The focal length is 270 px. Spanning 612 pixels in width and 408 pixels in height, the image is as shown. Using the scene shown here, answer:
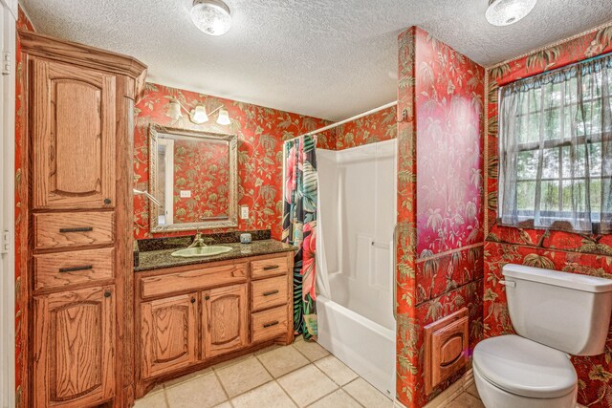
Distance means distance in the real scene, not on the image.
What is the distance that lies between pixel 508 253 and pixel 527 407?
984mm

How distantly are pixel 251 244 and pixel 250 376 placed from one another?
1085 mm

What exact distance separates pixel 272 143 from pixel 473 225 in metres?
2.02

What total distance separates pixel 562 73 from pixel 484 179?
2.47ft

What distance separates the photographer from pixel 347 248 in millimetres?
3043

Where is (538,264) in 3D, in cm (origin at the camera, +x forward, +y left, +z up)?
(172, -151, -39)

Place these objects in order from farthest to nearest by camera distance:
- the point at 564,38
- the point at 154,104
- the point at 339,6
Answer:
the point at 154,104
the point at 564,38
the point at 339,6

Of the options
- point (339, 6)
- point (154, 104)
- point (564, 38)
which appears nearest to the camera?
point (339, 6)

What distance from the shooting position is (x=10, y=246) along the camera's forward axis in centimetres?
119

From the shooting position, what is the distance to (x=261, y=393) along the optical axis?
179 centimetres

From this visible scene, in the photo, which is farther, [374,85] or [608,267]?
[374,85]

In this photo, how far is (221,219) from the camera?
8.45 ft

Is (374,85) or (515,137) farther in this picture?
(374,85)

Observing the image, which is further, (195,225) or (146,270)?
(195,225)

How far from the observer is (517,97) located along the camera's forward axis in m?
1.81

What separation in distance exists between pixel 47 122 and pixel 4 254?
2.23ft

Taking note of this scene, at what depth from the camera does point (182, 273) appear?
186 centimetres

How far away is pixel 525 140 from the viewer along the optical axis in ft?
5.84

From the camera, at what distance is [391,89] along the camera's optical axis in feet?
7.75

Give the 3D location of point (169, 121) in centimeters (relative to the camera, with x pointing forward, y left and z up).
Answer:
(235, 120, 73)

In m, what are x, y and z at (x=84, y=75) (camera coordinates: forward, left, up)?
(1.47, 1.22, 0.71)

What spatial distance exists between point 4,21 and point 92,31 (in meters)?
0.46

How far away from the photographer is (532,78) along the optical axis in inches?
69.2
